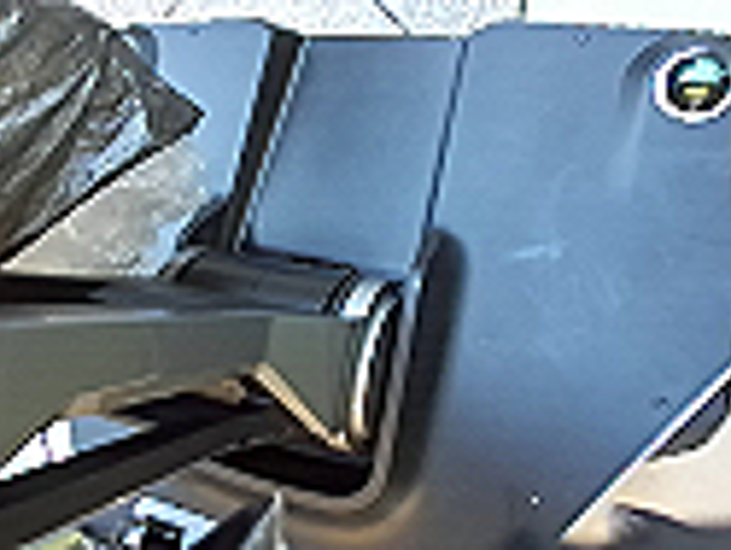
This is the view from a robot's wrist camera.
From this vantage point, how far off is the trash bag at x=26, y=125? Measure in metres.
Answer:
Roughly 0.244 m.
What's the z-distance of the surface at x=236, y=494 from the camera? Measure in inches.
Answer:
Roughly 16.2 in.
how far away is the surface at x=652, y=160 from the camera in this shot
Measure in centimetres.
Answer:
Roughly 37.9 cm.
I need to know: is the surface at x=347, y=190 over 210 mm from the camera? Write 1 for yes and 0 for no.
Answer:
1
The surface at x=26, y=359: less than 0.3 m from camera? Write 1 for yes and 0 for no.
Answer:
1
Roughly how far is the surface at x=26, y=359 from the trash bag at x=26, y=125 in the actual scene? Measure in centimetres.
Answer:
Roughly 13.5 cm.
